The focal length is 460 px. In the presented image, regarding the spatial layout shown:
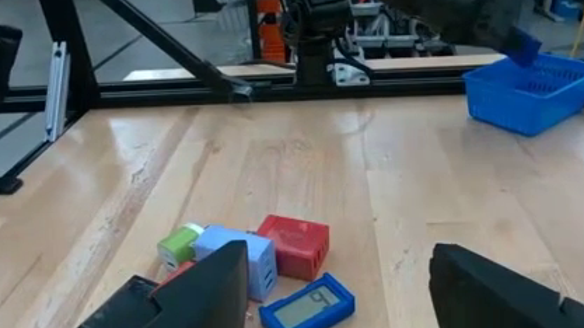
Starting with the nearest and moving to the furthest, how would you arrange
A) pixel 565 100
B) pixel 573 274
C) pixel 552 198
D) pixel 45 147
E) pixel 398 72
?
1. pixel 573 274
2. pixel 552 198
3. pixel 565 100
4. pixel 45 147
5. pixel 398 72

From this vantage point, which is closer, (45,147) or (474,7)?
(474,7)

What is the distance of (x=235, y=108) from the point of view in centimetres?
68.3

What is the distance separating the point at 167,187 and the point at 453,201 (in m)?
0.303

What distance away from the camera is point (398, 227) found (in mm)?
411

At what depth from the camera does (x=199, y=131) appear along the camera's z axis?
0.622 meters

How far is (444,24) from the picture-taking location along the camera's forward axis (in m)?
0.518

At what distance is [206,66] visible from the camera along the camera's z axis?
0.681 meters

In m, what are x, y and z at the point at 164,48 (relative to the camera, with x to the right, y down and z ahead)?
(-0.186, -0.168, 0.666)

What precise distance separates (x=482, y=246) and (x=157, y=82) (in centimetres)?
56.4

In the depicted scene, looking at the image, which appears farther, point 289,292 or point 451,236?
point 451,236

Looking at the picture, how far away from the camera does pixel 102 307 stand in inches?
12.89

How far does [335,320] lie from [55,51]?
0.578m

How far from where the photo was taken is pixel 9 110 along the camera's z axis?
731mm

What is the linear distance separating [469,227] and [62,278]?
360mm

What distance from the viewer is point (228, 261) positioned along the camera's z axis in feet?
0.298

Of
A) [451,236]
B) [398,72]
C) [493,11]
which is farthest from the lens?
[398,72]

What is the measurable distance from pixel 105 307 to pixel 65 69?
0.457 metres

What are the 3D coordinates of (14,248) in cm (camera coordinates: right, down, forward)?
(-26.2, 8.0, 42.2)

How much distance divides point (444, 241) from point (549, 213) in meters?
0.109

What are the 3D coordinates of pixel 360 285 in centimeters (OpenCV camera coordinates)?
(5.4, 9.6, 35.3)

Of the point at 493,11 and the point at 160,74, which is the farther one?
the point at 160,74

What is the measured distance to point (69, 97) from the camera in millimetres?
693
